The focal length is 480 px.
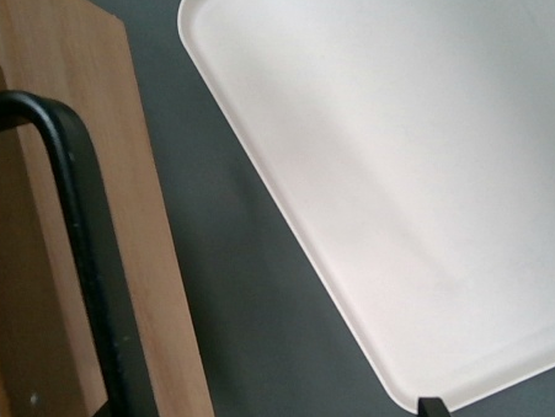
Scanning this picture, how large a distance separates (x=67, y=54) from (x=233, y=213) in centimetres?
21.4

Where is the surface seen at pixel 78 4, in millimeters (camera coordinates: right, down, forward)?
(-88, -90, 219)

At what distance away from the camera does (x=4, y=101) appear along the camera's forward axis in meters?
0.137

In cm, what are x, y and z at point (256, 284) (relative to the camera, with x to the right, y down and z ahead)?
(-1.7, 6.4, 39.5)

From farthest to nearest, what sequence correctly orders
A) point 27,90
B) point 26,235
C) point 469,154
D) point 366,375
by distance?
point 366,375 → point 469,154 → point 27,90 → point 26,235

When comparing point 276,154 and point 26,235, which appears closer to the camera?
point 26,235

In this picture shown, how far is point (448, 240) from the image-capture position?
0.347 m

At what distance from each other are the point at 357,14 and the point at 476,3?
0.277ft

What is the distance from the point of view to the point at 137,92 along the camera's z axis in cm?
25.0

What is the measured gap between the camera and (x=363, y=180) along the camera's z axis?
36.4cm

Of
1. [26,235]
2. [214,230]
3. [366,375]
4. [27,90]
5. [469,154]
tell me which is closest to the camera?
[26,235]

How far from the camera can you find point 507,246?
0.335 metres

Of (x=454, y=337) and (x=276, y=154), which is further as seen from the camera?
(x=276, y=154)

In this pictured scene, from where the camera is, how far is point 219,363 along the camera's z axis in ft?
1.343

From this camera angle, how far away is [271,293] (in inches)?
15.42

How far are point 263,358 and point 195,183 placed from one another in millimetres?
159

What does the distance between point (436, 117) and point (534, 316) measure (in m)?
0.163

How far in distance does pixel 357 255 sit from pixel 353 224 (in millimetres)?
24

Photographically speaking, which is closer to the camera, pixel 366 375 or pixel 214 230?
pixel 366 375

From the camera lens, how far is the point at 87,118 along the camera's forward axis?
0.657 ft

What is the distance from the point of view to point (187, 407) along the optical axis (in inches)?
8.20

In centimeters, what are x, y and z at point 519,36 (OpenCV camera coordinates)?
(16.9, -12.0, 32.9)

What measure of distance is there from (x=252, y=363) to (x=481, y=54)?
301 mm
